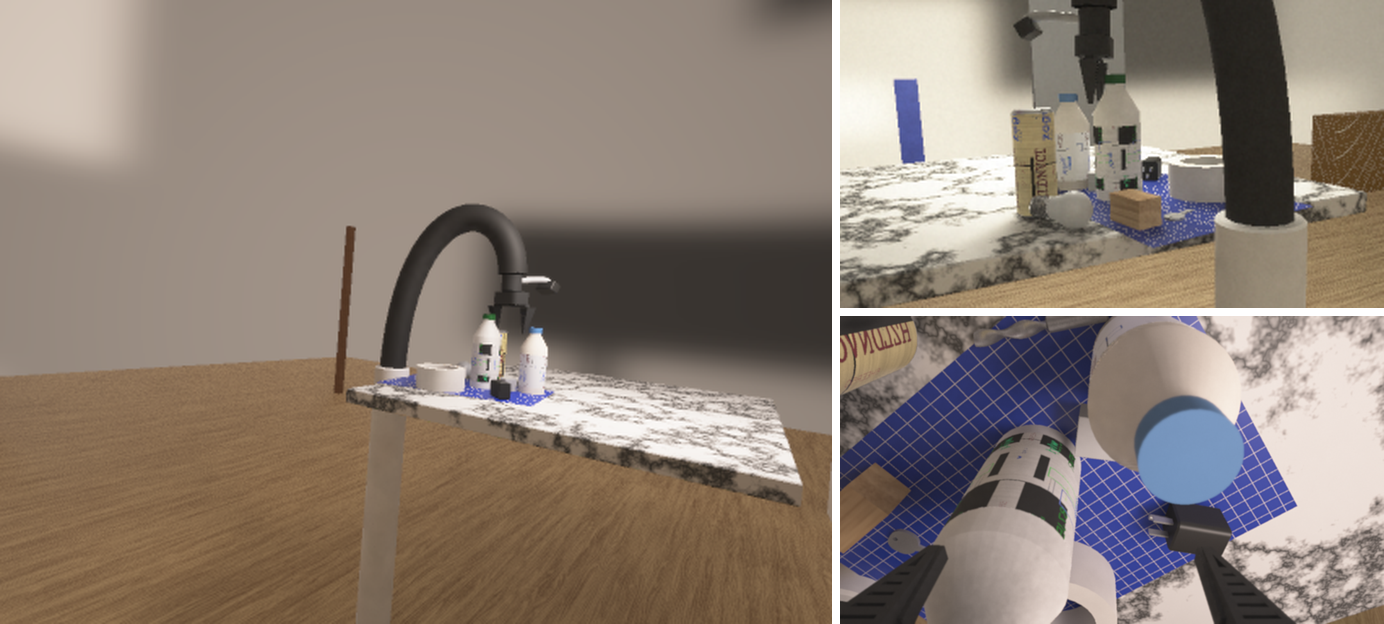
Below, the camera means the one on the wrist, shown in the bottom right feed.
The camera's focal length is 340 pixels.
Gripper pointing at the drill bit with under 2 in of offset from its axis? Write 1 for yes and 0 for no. 0
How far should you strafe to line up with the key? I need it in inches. left by 6.3 in
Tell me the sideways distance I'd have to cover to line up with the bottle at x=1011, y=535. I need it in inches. left by 1.1 in
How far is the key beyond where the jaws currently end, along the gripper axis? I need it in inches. 5.0 in
